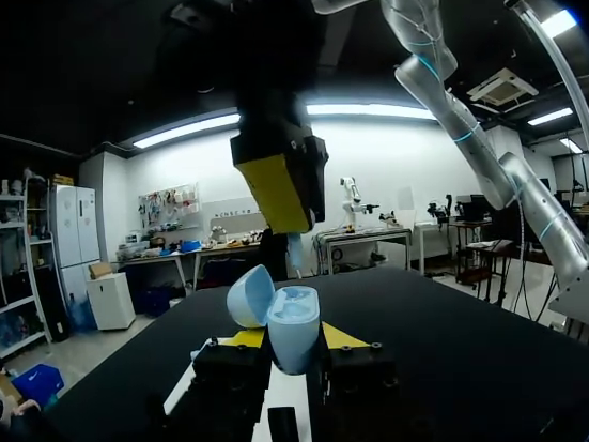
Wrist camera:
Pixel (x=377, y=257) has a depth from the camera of 2.91 m.
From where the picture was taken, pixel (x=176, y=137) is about 3.16 m away.
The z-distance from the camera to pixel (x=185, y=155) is 3.19 m.
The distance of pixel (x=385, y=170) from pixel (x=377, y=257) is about 1.28 m.
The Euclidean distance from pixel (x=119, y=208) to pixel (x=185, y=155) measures 1.45 m.
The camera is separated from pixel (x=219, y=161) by 3.18 m.
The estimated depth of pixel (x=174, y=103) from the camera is 2.68 m.
